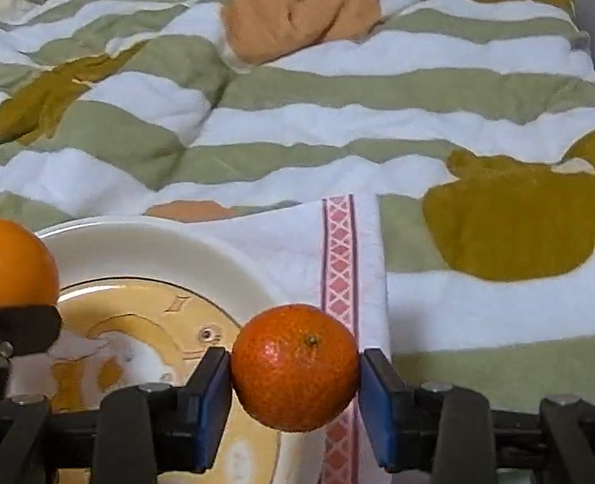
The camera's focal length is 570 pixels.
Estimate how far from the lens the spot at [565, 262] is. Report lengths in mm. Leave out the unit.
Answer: 389
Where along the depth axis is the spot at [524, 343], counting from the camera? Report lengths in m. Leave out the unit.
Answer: 0.381
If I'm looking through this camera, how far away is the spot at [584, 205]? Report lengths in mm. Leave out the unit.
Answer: 410
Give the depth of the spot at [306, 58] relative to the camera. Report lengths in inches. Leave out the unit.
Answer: 28.4
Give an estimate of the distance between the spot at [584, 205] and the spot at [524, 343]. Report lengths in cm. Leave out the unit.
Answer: 12.1
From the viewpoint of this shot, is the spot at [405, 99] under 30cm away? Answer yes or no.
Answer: No.
